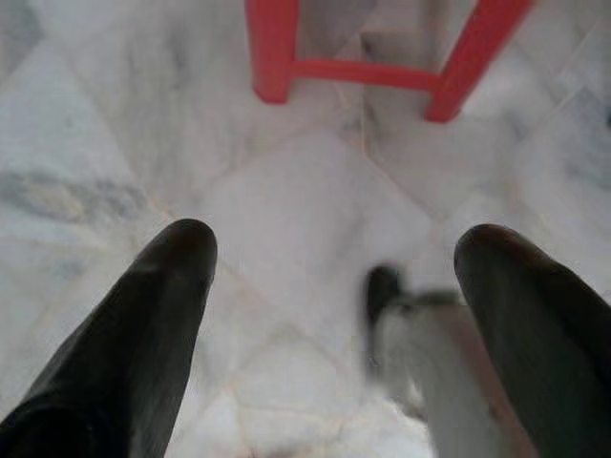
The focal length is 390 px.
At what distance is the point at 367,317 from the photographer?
0.628 metres

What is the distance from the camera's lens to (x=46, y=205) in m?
0.659

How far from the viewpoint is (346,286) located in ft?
2.074

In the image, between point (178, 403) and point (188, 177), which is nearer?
point (178, 403)

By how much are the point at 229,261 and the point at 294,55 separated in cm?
33.2

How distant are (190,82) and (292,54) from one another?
23.5cm

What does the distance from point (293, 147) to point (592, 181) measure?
49.8 centimetres

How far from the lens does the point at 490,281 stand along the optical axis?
87 mm

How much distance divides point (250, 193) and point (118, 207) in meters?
0.226

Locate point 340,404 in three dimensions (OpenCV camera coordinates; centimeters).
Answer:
(5.4, 29.2, 62.7)

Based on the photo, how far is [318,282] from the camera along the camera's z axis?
634 millimetres

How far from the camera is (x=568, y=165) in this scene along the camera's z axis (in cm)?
63.6

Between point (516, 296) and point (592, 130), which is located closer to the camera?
point (516, 296)

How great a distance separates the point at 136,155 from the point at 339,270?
1.290ft

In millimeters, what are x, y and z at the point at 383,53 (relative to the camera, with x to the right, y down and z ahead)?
(129, -291, 656)

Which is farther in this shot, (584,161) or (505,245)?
(584,161)

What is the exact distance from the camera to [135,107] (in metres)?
0.661

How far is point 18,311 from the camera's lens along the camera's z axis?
658 millimetres

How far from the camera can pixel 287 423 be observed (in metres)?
0.631

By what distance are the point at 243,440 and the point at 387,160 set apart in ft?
1.706

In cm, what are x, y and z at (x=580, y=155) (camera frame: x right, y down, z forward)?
(45.5, -11.6, 63.8)
